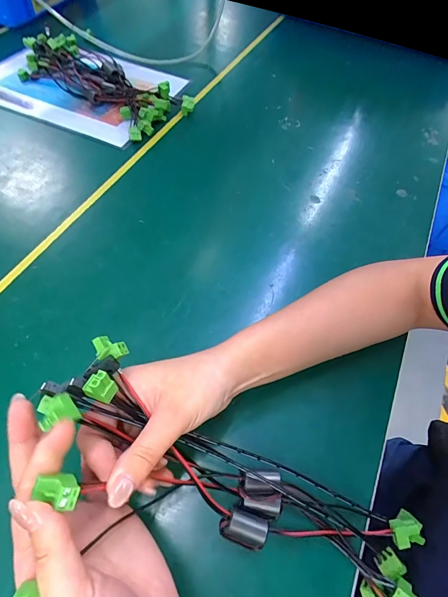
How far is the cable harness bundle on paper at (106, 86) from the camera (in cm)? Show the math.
Endpoints: (27, 36), (186, 115)
Actual size ~ 27.5 cm
Size in pixels = sqrt((186 - 27)**2 + (115 - 36)**2) = 178 px
Focal length ~ 340 px
Depth = focal length * actual size / size in pixels = 340 * 27.5 / 178 = 52.5 cm
